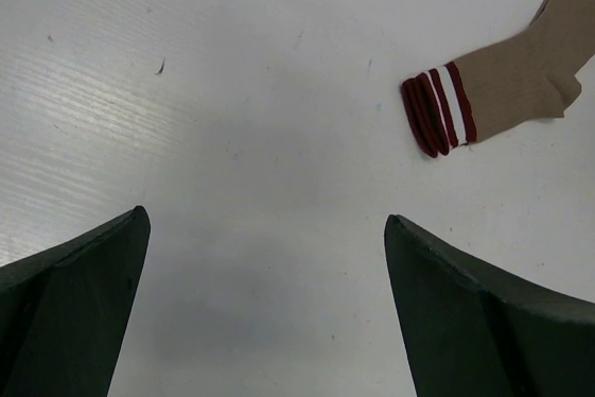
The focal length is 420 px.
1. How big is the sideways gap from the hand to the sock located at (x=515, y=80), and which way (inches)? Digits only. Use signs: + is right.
+8.7
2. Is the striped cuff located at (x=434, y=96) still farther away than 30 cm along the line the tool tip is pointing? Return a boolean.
False
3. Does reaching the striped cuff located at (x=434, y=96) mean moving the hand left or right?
right
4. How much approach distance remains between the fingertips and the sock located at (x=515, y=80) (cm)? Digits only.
23.4
